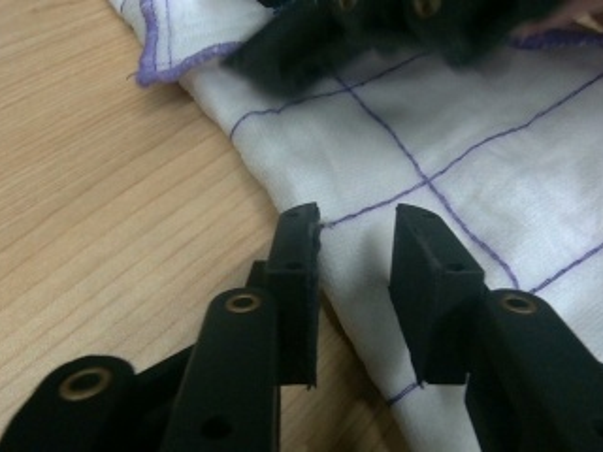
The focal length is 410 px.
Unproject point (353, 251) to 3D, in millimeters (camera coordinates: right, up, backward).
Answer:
(13, -6, -101)

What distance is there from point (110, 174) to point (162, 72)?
0.04 meters

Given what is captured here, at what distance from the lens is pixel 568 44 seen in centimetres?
16.0

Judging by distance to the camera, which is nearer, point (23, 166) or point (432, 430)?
point (432, 430)

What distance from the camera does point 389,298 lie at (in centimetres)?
9.6

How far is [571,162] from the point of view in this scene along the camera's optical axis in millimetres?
134

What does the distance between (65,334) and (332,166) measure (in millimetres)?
85

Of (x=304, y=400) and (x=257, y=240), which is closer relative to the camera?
(x=304, y=400)

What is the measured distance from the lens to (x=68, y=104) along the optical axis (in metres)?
0.15

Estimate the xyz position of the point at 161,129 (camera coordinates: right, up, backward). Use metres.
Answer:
(-0.049, 0.034, -0.146)

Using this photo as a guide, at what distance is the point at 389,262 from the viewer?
100 mm

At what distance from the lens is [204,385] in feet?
0.17

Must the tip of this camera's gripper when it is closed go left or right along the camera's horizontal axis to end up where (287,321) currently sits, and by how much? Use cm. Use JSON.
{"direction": "left", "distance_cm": 1.7}

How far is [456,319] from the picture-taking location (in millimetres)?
70

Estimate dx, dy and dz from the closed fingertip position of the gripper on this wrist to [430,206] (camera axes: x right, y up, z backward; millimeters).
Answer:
(22, 13, -2)

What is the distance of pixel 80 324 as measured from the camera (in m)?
0.11

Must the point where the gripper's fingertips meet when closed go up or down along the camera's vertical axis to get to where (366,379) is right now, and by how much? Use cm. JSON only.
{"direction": "down", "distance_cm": 3.0}

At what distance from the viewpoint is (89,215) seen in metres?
0.13

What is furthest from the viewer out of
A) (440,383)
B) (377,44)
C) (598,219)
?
(598,219)

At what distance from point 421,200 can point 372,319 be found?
1.59 inches

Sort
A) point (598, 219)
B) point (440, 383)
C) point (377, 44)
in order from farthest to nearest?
point (598, 219), point (377, 44), point (440, 383)

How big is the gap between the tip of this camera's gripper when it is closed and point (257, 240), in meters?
0.03

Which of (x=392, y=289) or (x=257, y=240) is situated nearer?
(x=392, y=289)

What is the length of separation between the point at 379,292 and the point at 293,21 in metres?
0.07

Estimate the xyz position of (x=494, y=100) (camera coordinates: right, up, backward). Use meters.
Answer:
(0.071, 0.046, -0.147)

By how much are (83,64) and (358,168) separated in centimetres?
12.0

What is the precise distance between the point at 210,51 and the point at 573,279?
12.9 cm
